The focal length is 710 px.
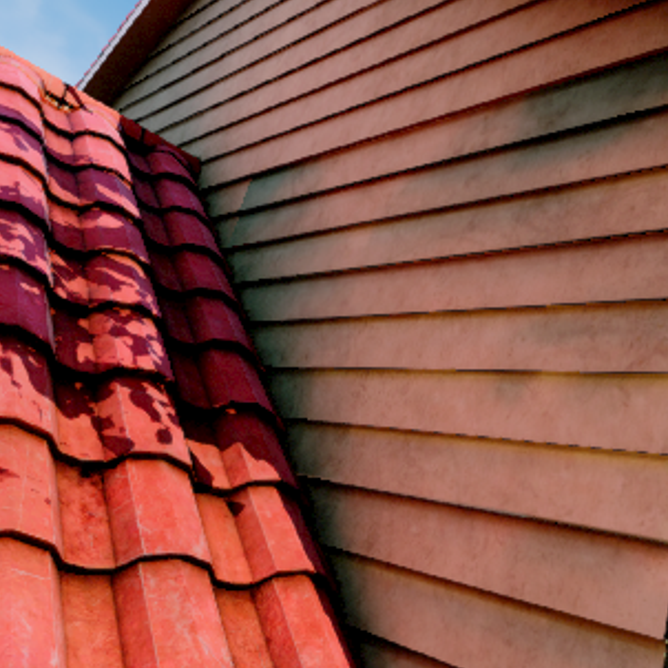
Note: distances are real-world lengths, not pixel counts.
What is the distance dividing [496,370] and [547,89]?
4.07 ft

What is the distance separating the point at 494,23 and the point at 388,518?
91.4 inches

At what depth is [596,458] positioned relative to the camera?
214cm

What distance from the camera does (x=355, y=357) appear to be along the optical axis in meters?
3.20

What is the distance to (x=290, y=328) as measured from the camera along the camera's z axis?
12.1 feet

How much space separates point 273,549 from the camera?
104 inches

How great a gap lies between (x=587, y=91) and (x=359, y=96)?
1.55 metres

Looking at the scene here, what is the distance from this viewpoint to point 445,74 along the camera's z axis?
3403 millimetres

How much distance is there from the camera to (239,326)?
3.76 meters

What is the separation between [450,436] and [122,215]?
217 centimetres

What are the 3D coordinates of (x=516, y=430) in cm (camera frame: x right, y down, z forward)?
(64, 33, 239)

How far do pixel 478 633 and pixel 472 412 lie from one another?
75 cm

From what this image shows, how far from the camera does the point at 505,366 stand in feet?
8.28

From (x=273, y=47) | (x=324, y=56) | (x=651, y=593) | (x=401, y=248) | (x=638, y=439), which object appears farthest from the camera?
(x=273, y=47)

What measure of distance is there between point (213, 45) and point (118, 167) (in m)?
2.18

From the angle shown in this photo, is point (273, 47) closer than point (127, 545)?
No

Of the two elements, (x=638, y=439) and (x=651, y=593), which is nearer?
(x=651, y=593)

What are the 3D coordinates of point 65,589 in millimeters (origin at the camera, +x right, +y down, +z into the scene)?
(-729, 711, 2133)

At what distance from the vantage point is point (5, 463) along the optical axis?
7.25 ft

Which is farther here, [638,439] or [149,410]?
[149,410]

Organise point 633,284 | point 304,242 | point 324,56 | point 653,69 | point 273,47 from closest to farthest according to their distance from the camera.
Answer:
point 633,284, point 653,69, point 304,242, point 324,56, point 273,47

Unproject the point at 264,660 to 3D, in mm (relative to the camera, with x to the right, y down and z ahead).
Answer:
(-205, 1038, 2336)

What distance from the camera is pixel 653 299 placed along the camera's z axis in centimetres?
216
